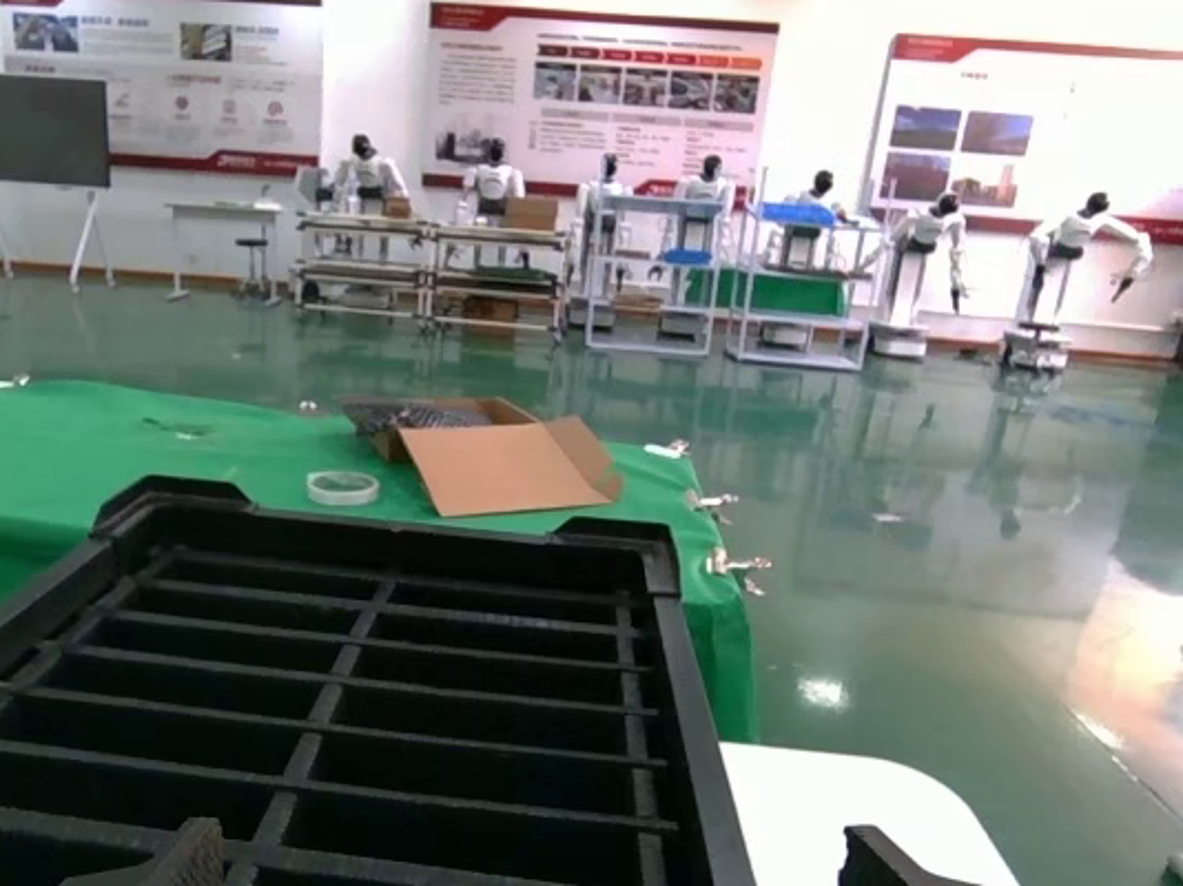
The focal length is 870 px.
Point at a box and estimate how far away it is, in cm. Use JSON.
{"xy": [515, 466], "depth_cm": 98.8}
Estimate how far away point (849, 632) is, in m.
2.533
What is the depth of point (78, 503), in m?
0.837
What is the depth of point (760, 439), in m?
4.250
